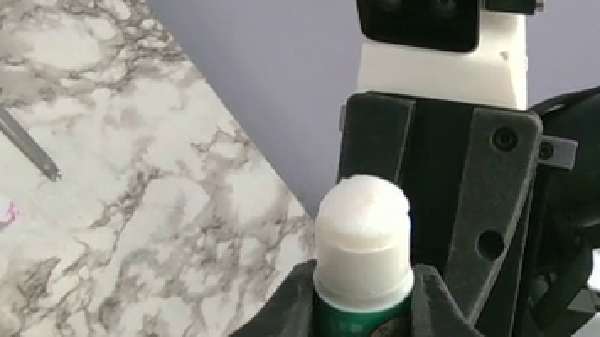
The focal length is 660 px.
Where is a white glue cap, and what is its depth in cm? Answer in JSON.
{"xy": [364, 221], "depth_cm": 11.7}
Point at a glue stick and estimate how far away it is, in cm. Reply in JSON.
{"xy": [364, 277], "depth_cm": 12.0}
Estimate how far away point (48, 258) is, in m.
0.446
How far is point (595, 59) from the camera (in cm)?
66.3
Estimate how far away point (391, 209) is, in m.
0.120
